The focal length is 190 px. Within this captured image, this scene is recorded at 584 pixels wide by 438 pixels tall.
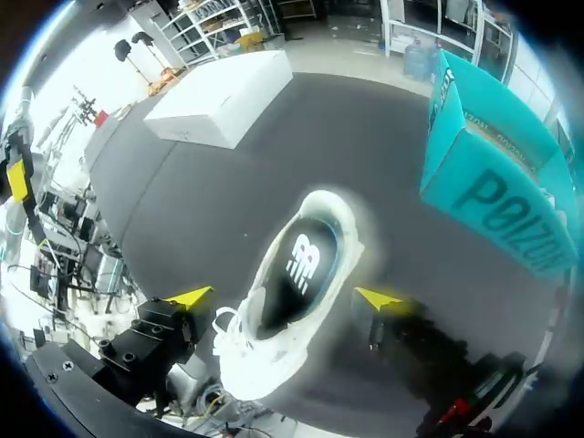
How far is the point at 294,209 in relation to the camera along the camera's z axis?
0.29 m

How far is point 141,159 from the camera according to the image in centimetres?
51.9

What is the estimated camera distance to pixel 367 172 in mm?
281

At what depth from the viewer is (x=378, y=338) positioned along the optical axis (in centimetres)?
7.5

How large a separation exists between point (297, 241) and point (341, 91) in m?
0.38

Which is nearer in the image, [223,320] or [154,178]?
[223,320]

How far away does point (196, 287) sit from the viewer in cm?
29.3

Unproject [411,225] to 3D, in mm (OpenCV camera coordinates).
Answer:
(180, 7, 236)

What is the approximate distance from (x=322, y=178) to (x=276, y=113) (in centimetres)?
20.8

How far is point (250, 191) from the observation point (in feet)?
1.07

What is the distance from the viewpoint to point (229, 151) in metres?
0.38

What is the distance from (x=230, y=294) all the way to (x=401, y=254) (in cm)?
25.7

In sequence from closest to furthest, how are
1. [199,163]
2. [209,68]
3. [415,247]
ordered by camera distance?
1. [415,247]
2. [199,163]
3. [209,68]

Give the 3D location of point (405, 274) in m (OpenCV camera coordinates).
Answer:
(0.162, 0.072, 0.218)

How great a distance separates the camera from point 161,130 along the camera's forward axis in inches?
17.76

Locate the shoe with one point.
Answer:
(275, 338)

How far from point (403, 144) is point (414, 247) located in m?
0.18

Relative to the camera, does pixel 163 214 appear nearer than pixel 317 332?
No
